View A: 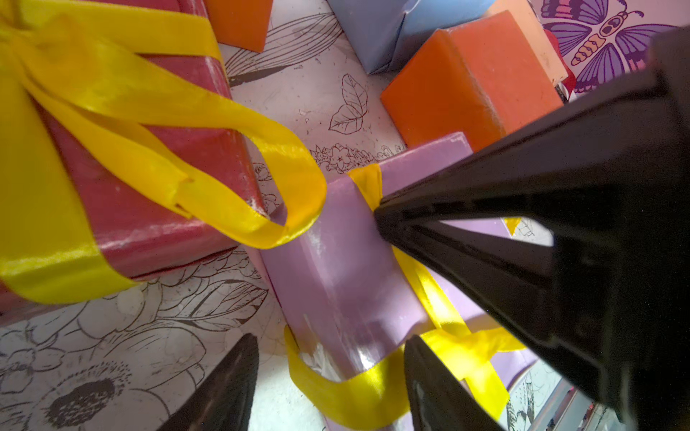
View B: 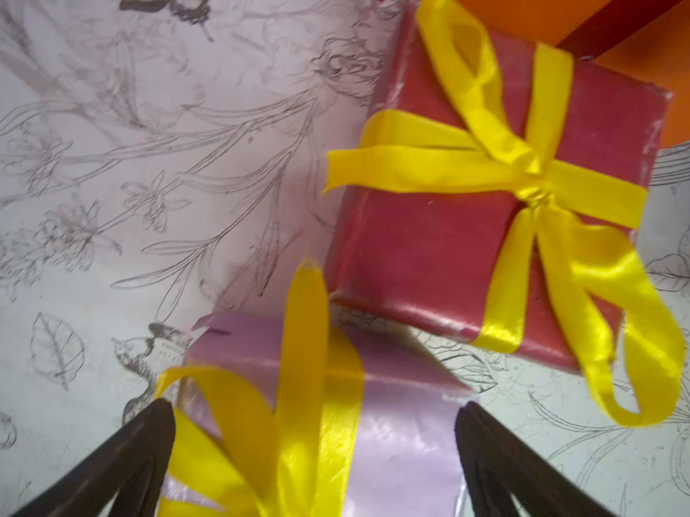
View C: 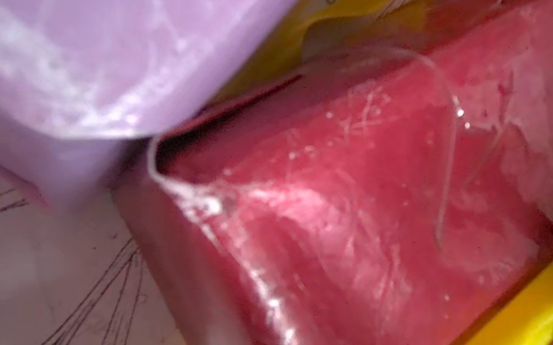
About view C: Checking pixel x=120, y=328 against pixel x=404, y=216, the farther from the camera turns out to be pixel x=120, y=328.
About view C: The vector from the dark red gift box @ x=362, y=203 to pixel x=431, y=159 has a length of 1.9 centimetres.
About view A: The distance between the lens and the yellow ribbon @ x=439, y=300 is 10.6 centimetres.
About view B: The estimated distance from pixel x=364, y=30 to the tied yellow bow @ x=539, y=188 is 16.3 centimetres.
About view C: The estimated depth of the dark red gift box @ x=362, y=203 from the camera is 7.5 centimetres.
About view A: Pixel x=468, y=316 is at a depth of 11.2 centimetres.
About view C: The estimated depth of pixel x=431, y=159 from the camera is 8.3 centimetres.
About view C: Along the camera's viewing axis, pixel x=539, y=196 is 10.2 centimetres out.
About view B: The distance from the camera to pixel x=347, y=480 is 12.4 centimetres.
